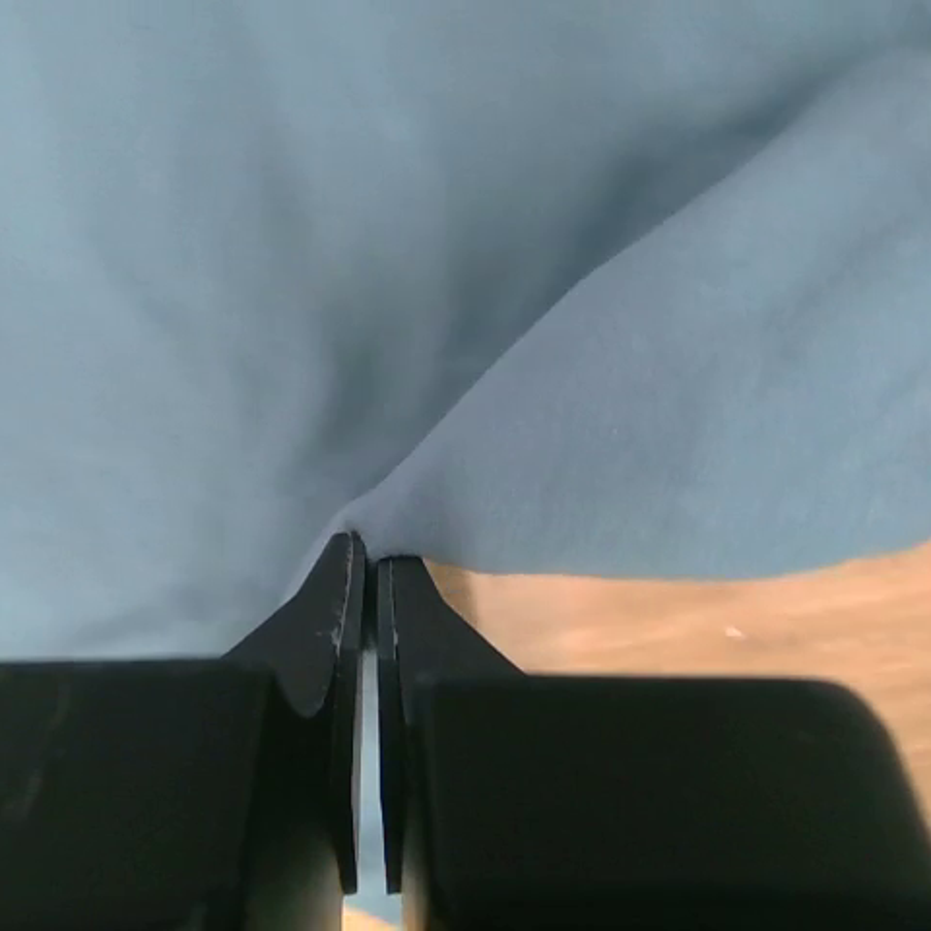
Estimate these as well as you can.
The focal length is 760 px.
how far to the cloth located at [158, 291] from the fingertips 15 cm
